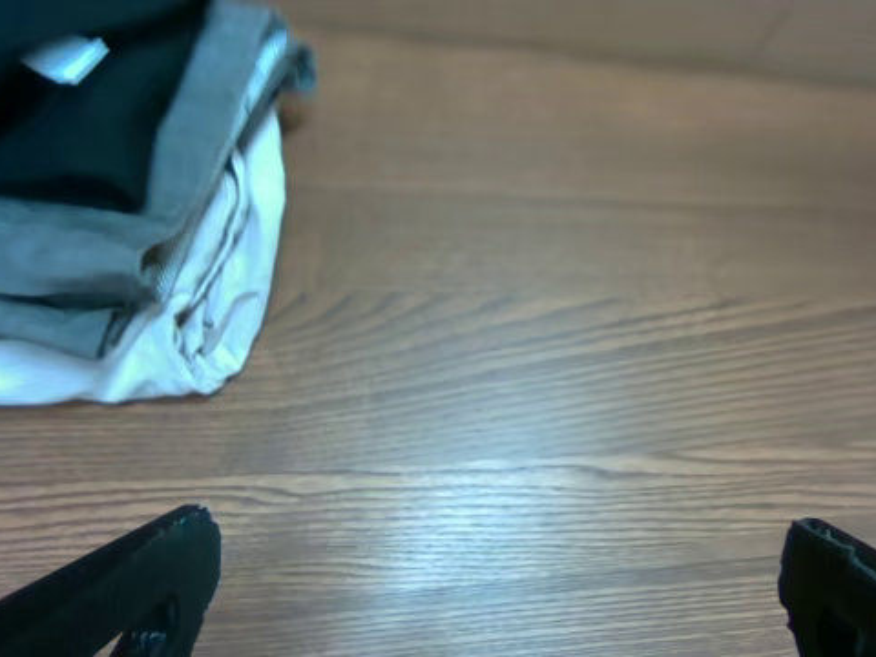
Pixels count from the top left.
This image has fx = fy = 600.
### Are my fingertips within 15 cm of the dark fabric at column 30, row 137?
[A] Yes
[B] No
[B]

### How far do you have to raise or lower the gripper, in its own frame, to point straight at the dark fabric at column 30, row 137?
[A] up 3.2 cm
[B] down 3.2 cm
[A]

